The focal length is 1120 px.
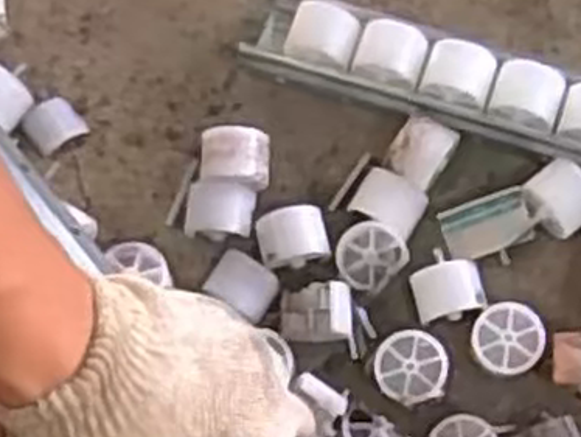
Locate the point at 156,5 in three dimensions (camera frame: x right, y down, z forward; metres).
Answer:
(-0.072, -0.115, 0.626)

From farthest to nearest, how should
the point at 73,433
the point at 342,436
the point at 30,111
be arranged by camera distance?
1. the point at 30,111
2. the point at 342,436
3. the point at 73,433

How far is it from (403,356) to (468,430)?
47mm

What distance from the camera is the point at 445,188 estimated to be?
1.907 ft

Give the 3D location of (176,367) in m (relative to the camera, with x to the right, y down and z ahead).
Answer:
(-0.044, 0.058, 0.432)

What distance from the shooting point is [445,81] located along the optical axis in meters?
0.555

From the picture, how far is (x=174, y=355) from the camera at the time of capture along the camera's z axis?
1.422ft

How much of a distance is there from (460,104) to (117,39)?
7.60 inches

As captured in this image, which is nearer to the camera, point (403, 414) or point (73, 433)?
point (73, 433)

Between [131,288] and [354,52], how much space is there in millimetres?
186

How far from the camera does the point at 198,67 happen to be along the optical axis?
0.614 meters

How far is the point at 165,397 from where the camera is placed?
426 mm

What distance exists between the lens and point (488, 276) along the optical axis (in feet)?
1.854

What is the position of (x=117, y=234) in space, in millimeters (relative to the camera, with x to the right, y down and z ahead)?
(-89, 8, 587)

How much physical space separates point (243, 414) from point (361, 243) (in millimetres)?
146

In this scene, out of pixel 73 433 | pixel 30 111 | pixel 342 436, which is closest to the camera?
pixel 73 433

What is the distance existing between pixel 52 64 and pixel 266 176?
0.141 meters

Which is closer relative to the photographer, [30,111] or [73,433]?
[73,433]

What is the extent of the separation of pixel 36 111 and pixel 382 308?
210 mm

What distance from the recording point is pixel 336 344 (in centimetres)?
56.4

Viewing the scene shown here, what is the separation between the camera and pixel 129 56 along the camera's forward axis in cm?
61.7

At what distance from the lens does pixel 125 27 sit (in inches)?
24.55
